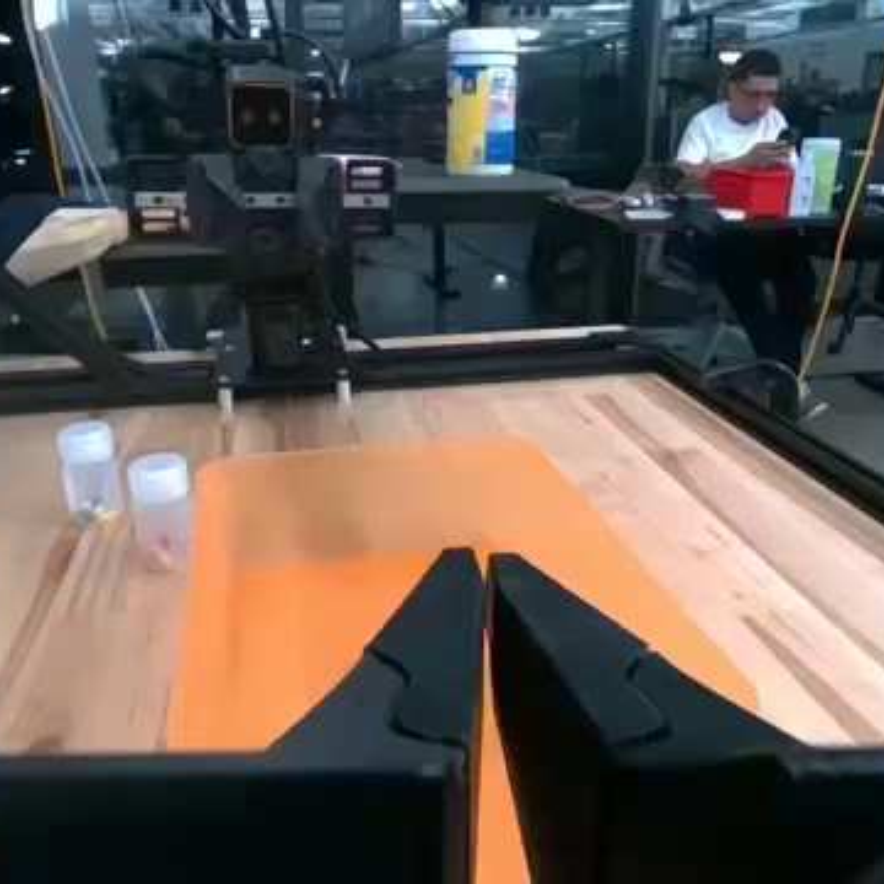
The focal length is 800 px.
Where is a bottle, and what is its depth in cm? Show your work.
Pixel: (94, 494)
Endpoints: (83, 424), (97, 519)
Size in the image = √((97 − 83)² + (519 − 424)²) = 96 px
Physical size ≈ 6.4 cm
Distance from the camera = focal length × physical size ÷ size in the image = 800 × 6.4 ÷ 96 = 53.3 cm
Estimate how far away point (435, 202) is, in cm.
124.3
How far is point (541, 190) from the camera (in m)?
1.27
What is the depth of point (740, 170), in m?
2.36
